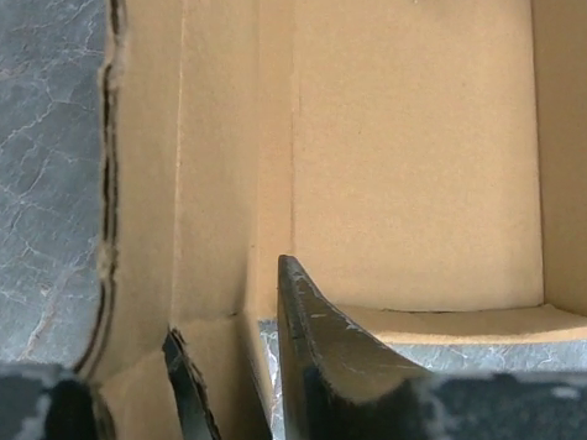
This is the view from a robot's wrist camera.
(1) From the camera's viewpoint, is point (x=514, y=177) closer in than point (x=288, y=326)? Reply YES or NO.
Solution: NO
(2) Let me know the depth of point (x=439, y=208).
Solution: approximately 0.250 m
(3) Is the distance from the camera to point (x=366, y=77) smaller than the distance from the camera to point (x=66, y=300)? Reply YES or NO.
Solution: NO
(4) Range to point (x=309, y=46)?
Solution: approximately 0.238 m
(5) Tell me the distance from the camera to point (x=467, y=103).
Solution: approximately 0.261 m
(6) how far is point (x=467, y=103) from point (x=366, y=77) in real life
Solution: approximately 0.053 m
